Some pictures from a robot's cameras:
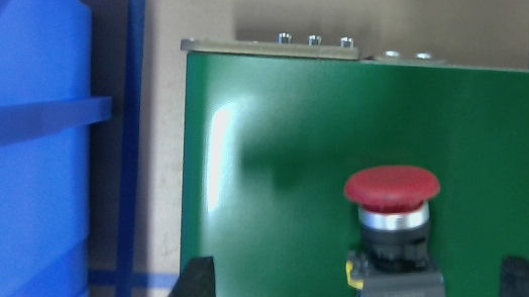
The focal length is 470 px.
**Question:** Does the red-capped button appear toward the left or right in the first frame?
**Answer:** Right

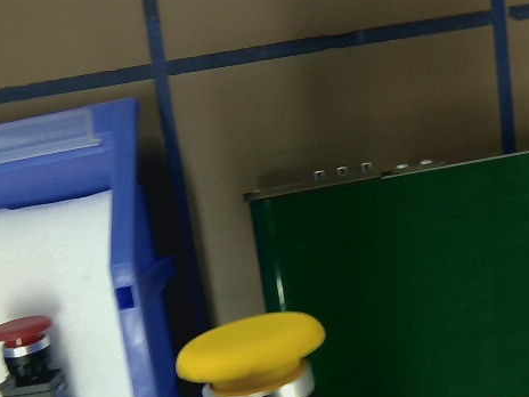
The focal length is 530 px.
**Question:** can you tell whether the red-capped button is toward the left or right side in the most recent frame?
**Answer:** Left

